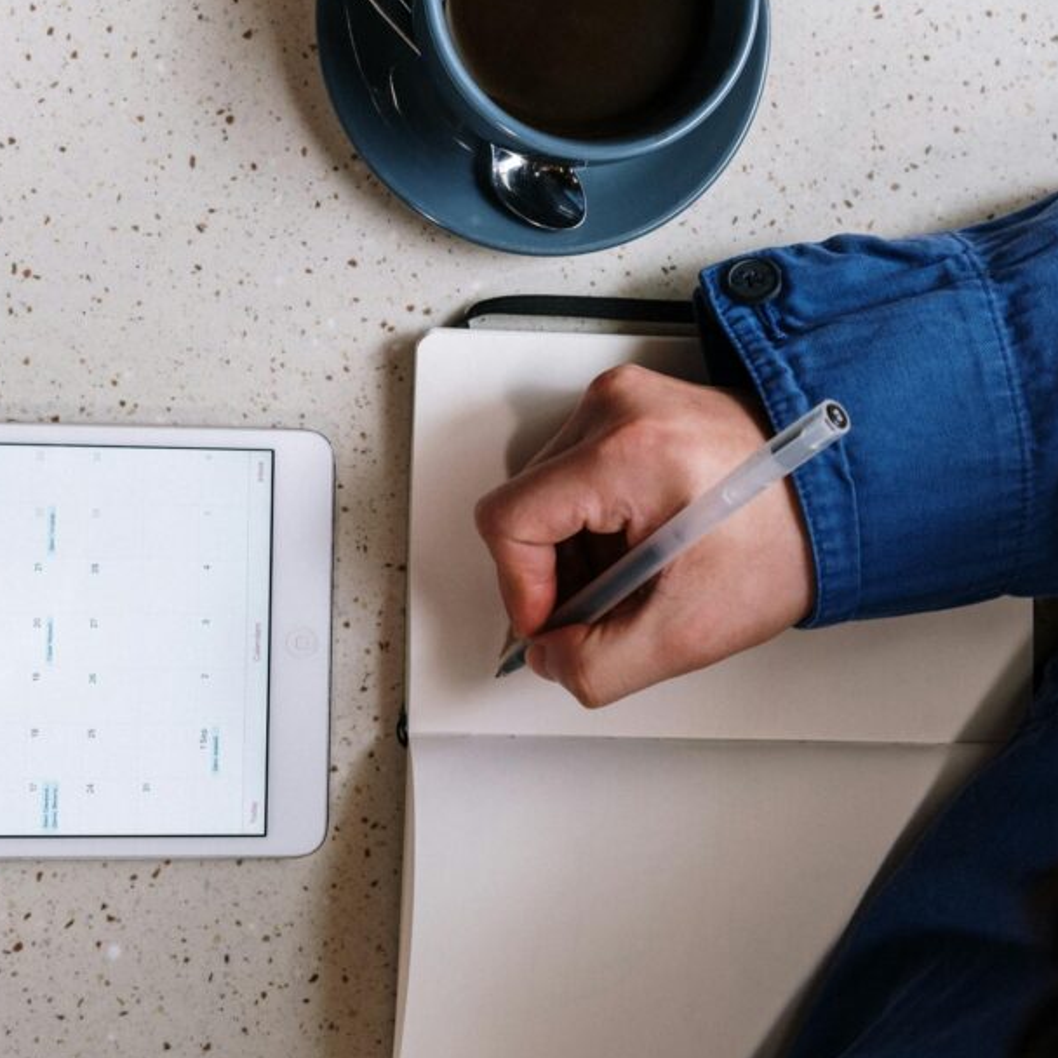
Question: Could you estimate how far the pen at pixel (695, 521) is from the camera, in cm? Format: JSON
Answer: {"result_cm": 45.5}

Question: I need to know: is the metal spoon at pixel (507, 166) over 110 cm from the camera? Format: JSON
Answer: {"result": false}

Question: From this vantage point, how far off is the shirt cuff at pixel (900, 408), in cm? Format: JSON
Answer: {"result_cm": 47.3}

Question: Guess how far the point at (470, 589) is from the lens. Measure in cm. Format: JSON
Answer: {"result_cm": 52.0}

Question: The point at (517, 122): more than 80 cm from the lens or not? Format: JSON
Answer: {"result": false}

